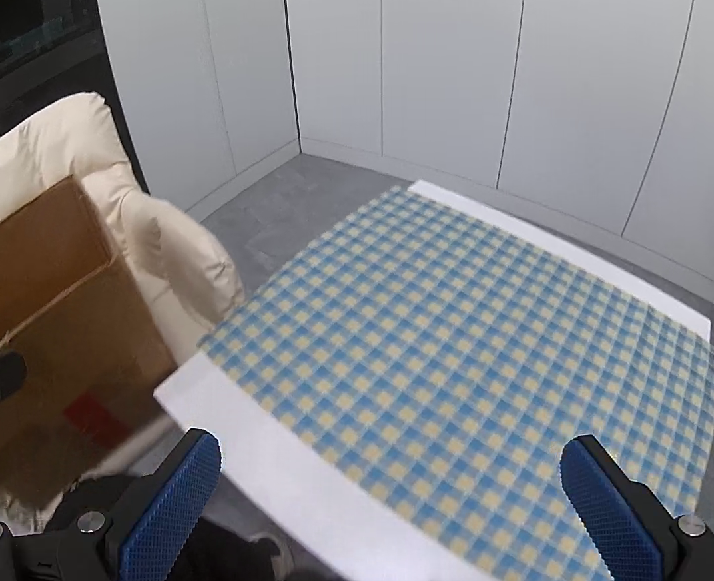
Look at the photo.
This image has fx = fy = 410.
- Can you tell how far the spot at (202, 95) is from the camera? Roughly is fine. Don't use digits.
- one hundred twenty-three centimetres
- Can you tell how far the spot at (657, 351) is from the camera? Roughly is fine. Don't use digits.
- forty-two centimetres
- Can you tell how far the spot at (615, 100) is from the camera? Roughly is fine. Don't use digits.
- ninety-one centimetres
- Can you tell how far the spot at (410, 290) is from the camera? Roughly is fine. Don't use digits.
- fifty-two centimetres
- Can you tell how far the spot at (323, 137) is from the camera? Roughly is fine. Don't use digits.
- one hundred sixty-six centimetres
